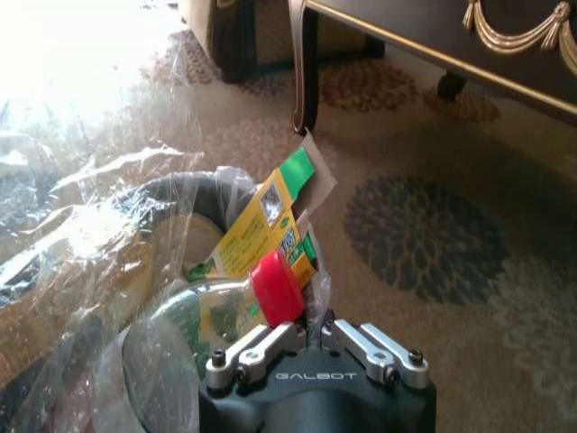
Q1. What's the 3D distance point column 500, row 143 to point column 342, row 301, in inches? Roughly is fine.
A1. I get 32 inches.

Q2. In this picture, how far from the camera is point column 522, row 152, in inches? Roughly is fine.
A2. Looks like 37 inches.

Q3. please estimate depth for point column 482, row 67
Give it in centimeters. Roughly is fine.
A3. Roughly 41 centimeters.

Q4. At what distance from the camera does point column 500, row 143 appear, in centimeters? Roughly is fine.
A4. I'd estimate 98 centimeters.

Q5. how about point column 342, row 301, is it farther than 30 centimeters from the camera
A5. yes

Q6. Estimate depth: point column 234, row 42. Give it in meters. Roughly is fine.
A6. Close to 1.25 meters.

